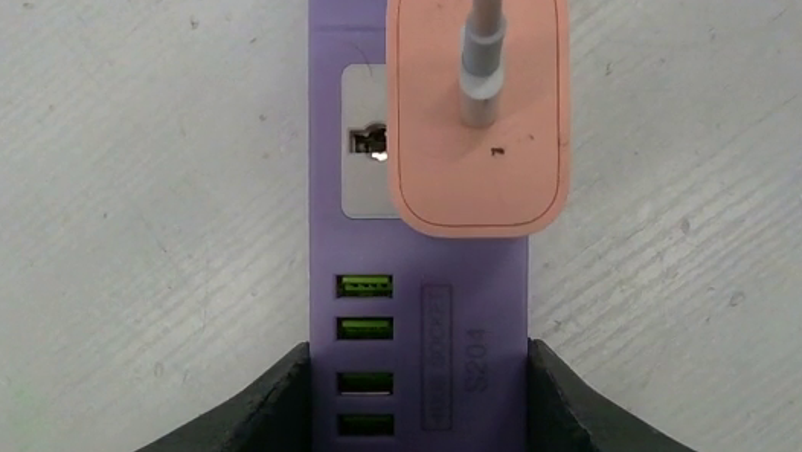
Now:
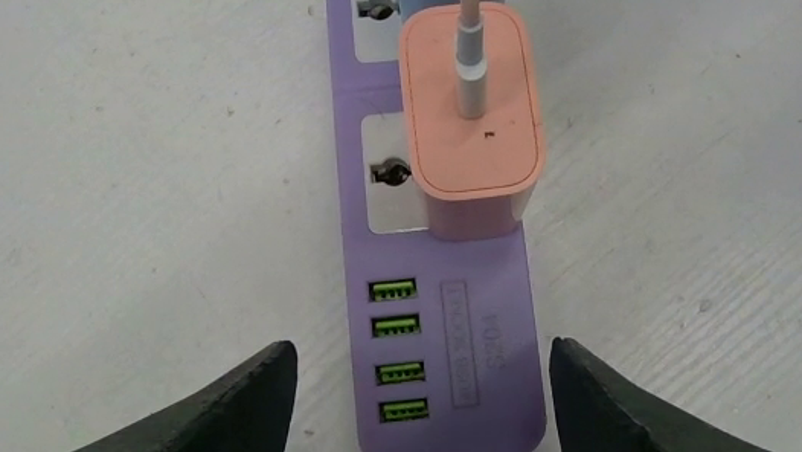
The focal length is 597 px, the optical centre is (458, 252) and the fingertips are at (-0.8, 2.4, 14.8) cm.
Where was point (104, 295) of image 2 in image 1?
[47, 241]
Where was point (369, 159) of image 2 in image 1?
[349, 123]
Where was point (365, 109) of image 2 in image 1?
[348, 55]
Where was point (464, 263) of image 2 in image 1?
[452, 265]
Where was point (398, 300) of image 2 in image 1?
[371, 298]
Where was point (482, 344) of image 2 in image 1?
[463, 362]
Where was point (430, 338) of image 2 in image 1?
[404, 347]
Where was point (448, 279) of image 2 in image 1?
[431, 281]
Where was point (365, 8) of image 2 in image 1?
out of view
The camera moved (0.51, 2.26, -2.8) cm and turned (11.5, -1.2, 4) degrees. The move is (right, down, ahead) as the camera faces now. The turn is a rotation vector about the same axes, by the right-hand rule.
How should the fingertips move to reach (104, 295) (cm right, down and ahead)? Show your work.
Match in image 1: (47, 241)
Lens distortion: small
Without the rotation = (47, 241) rotated by (-11.5, 1.2, -4) degrees = (61, 390)
Disparity in y = 390 - 295 = 95 px
Pixels from centre = 390 - 252 = 138 px
Depth = (focal length × move down - pixels from centre × move ahead) / disparity = (597 × 2.26 - 138 × (-2.8)) / 95 = (1349.22 - (-386.4)) / 95 = 1735.62 / 95 = 18.3 cm
Right of the camera = (x - centre x) × depth / focal length = (104 - 458) × 18.3 / 597 = -10.9 cm
Down from the camera = (y - centre y) × depth / focal length = (295 - 252) × 18.3 / 597 = 1.3 cm
Offset = (right, down, depth) - fingertips = (-10.9, 1.3, 18.3) - (-0.8, 2.4, 14.8) = (-10.1, -1.1, 3.5) cm
Between the fingers? no
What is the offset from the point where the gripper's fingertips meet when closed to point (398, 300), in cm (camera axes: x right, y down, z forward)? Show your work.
Match in image 1: (371, 298)
Lens distortion: small
Without the rotation = (371, 298) rotated by (-11.5, 1.2, -4) degrees = (389, 428)
Disparity in y = 428 - 300 = 128 px
Pixels from centre = 428 - 252 = 176 px
Depth = (focal length × move down - pixels from centre × move ahead) / disparity = (597 × 2.26 - 176 × (-2.8)) / 128 = (1349.22 - (-492.8)) / 128 = 1842.02 / 128 = 14.4 cm
Right of the camera = (x - centre x) × depth / focal length = (398 - 458) × 14.4 / 597 = -1.4 cm
Down from the camera = (y - centre y) × depth / focal length = (300 - 252) × 14.4 / 597 = 1.2 cm
Offset = (right, down, depth) - fingertips = (-1.4, 1.2, 14.4) - (-0.8, 2.4, 14.8) = (-0.6, -1.2, -0.4) cm
Between the fingers? maybe
